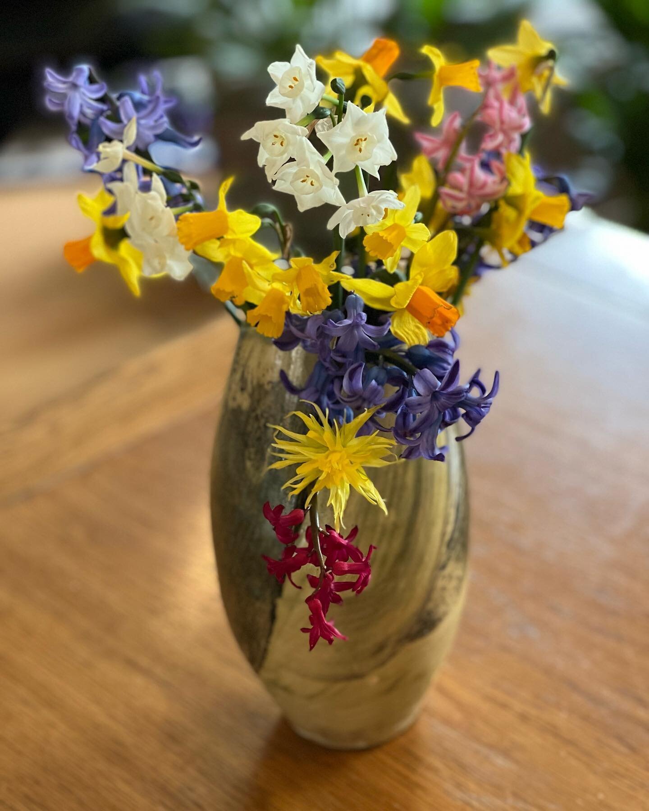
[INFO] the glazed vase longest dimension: 22.8cm
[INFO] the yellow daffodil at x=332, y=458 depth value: 58.6cm
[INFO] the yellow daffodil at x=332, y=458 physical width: 5.0cm
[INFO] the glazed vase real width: 13.6cm
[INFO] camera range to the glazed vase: 72.2cm
